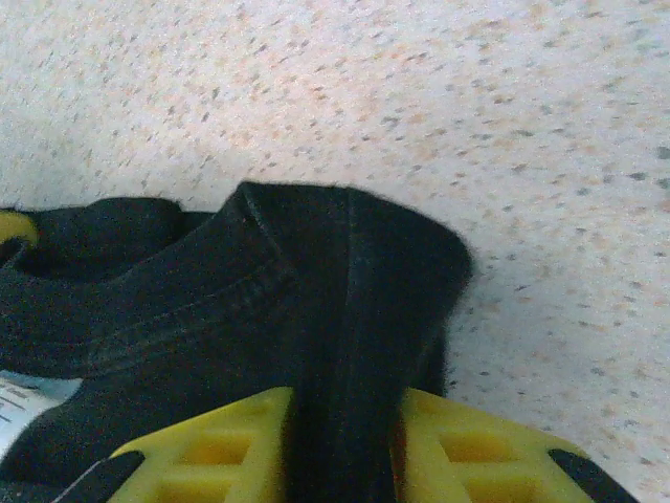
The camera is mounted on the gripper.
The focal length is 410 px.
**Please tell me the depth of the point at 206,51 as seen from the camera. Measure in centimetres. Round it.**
19 centimetres

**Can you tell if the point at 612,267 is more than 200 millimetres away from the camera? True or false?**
False

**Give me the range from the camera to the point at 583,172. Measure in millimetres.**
123 millimetres

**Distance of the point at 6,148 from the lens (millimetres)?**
250 millimetres

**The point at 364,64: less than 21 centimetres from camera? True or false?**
True

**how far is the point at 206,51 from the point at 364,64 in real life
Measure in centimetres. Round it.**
8 centimetres

